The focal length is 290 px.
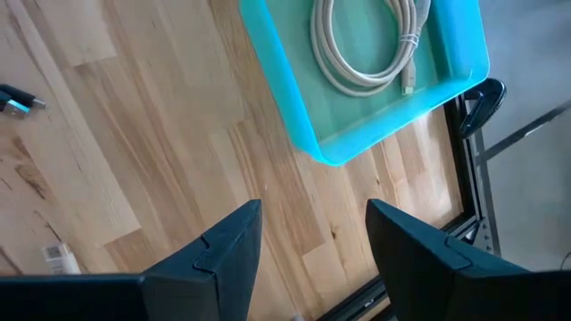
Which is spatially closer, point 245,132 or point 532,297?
point 532,297

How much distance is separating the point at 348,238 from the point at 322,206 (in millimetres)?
61

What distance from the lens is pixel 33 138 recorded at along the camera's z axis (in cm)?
22.3

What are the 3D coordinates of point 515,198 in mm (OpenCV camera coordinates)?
(1605, 269, 2054)

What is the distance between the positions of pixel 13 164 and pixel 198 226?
0.497 feet

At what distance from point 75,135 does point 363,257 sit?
0.344 m

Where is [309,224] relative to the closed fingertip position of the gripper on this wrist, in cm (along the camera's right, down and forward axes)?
(1.0, 5.6, 23.2)

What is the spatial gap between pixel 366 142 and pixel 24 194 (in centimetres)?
29.9

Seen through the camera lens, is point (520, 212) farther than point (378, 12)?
Yes

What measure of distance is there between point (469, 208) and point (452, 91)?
0.675 ft

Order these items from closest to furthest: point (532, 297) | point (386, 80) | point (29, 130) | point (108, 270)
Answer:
1. point (532, 297)
2. point (29, 130)
3. point (108, 270)
4. point (386, 80)

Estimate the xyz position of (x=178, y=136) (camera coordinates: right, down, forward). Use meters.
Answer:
(-0.105, -0.022, 0.269)

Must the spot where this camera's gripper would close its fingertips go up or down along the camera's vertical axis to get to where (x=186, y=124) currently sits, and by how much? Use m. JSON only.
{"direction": "up", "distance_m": 0.053}

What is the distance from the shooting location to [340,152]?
0.295m

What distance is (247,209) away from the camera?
94 mm

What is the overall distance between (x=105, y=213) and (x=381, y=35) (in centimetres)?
35.2

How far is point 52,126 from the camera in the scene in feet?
0.745

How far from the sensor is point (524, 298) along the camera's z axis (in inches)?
1.72

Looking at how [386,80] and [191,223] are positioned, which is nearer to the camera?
[191,223]

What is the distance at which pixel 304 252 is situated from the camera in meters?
0.343

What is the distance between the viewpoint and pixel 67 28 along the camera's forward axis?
8.84 inches

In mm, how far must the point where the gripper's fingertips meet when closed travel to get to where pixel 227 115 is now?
202

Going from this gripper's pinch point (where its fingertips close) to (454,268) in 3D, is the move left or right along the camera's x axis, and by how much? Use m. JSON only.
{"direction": "right", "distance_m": 0.023}

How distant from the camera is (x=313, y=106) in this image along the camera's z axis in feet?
1.064

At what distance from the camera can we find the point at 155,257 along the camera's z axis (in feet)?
0.891

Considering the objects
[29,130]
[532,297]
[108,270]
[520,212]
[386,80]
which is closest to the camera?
[532,297]

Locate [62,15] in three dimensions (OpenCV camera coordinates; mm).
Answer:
(-178, -113, 223)
